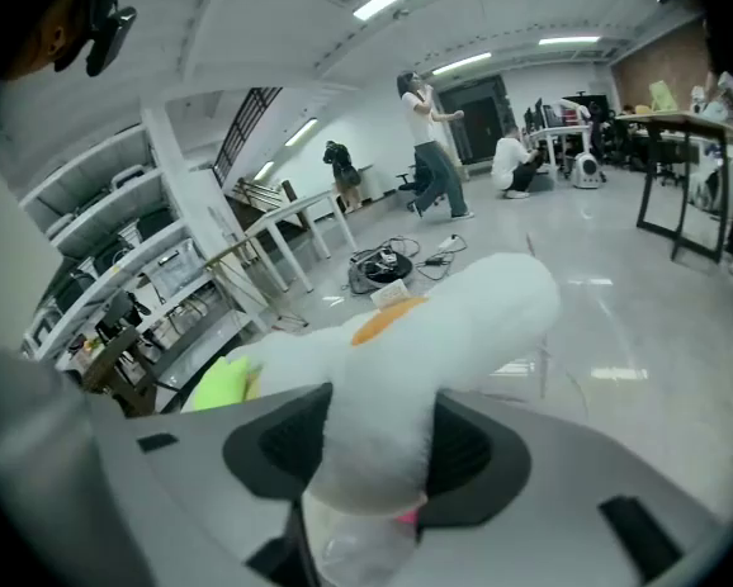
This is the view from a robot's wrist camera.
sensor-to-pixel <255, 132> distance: 3.57 m
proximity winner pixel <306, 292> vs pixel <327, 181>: pixel <306, 292>
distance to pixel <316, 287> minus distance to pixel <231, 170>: -3.12 m
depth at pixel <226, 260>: 1.54 m
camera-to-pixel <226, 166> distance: 5.05 m
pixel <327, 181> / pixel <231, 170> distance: 3.51 m
